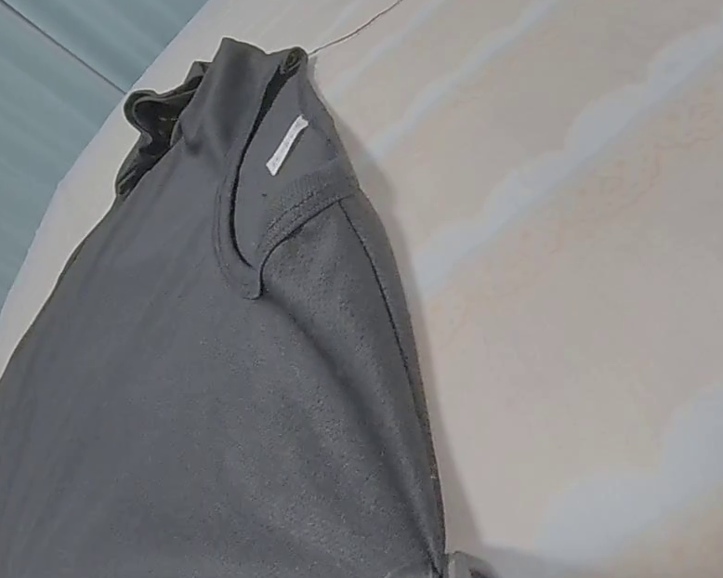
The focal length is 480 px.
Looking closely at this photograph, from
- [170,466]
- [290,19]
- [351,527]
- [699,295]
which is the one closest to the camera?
[699,295]

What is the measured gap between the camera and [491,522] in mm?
89

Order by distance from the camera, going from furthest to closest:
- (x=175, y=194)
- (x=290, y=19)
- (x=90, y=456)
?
(x=290, y=19), (x=175, y=194), (x=90, y=456)

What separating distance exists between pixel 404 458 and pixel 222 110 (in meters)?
0.28

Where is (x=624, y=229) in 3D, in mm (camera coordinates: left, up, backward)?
(-58, 14, -96)

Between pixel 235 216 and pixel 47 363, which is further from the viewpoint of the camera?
pixel 47 363

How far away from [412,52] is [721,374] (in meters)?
0.19

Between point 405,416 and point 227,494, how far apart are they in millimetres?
71

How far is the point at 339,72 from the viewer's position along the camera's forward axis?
25.1 cm

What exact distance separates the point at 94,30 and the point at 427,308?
1749 mm

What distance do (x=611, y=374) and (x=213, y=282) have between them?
0.569 feet

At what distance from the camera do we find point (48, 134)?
5.160 ft

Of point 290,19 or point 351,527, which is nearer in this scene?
point 351,527

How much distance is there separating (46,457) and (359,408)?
26.0cm

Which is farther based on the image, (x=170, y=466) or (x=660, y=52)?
(x=170, y=466)

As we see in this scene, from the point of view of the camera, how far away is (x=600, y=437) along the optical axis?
8.2 centimetres

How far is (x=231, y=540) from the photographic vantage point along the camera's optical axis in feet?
0.43

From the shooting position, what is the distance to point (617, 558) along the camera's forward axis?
0.242 feet

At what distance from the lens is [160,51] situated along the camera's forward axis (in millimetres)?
1480

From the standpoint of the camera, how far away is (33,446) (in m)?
0.29

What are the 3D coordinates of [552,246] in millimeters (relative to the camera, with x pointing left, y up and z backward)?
(-45, 10, -108)

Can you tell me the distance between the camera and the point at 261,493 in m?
0.13

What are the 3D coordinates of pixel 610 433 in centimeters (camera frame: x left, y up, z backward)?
(-4.7, -2.8, -8.2)
